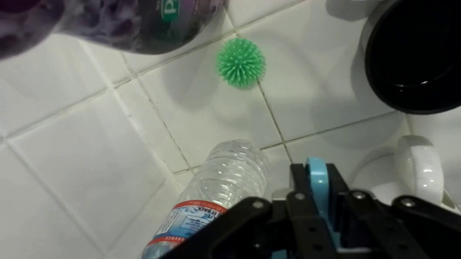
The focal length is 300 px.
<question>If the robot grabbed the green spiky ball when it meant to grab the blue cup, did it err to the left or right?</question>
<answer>Left.</answer>
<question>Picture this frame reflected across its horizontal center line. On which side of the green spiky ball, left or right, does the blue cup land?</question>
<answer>Right.</answer>
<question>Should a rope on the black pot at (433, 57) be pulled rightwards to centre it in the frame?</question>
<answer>No.</answer>
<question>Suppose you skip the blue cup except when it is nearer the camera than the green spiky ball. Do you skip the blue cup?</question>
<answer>No.</answer>
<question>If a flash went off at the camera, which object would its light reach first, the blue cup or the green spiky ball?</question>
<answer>The blue cup.</answer>
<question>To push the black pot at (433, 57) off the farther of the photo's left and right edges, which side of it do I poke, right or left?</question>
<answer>Right.</answer>
